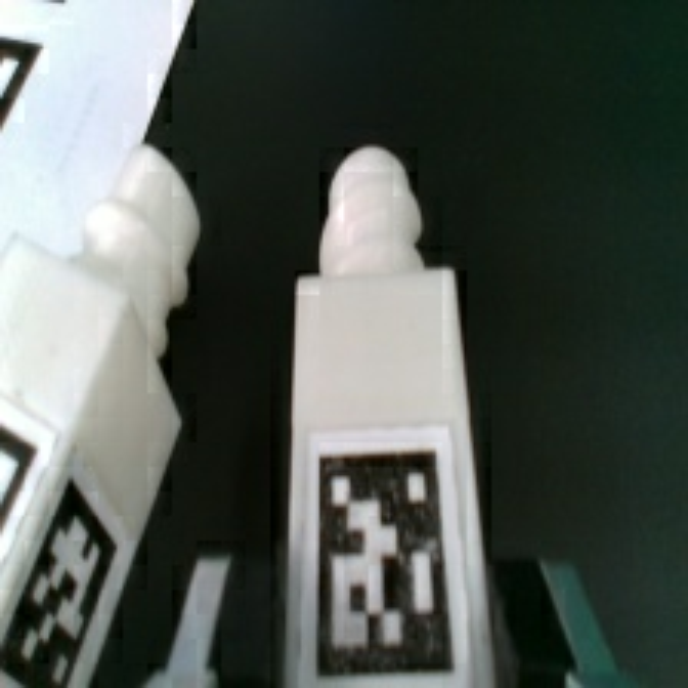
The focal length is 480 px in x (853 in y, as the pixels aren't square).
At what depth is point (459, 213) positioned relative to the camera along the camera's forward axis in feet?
0.46

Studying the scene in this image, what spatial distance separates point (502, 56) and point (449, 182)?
37 millimetres

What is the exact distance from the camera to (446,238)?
137mm

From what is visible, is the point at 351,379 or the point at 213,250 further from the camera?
the point at 213,250

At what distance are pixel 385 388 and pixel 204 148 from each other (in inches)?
3.82

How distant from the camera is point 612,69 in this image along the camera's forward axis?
0.15 m

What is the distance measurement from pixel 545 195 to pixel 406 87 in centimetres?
4.7

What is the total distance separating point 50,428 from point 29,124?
100 mm

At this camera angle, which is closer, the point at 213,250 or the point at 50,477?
the point at 50,477

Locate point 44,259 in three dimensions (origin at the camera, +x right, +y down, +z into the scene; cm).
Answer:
(-6.3, -0.9, 10.1)

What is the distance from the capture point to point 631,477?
0.11m

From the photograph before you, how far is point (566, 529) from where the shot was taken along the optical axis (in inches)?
4.27

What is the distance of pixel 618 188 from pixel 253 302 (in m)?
0.10

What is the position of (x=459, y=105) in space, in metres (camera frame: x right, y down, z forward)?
(0.035, -0.041, 0.153)

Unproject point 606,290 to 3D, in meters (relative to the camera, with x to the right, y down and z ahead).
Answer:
(0.068, -0.007, 0.128)

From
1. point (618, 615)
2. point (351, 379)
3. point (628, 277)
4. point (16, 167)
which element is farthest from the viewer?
point (16, 167)

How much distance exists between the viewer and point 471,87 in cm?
15.6

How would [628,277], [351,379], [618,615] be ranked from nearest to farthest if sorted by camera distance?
[351,379] → [618,615] → [628,277]

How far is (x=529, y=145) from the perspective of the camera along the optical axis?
14.6 cm

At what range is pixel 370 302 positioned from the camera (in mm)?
84

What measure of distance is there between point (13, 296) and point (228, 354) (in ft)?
0.15

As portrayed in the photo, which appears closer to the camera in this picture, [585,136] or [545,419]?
[545,419]

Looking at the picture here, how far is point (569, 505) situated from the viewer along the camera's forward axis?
11.0 cm
